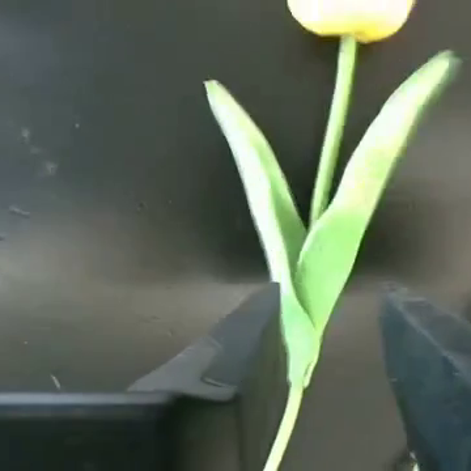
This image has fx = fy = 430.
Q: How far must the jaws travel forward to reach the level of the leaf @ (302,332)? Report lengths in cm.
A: approx. 1.3 centimetres
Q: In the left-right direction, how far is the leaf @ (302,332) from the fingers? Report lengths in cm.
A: left by 1.0 centimetres
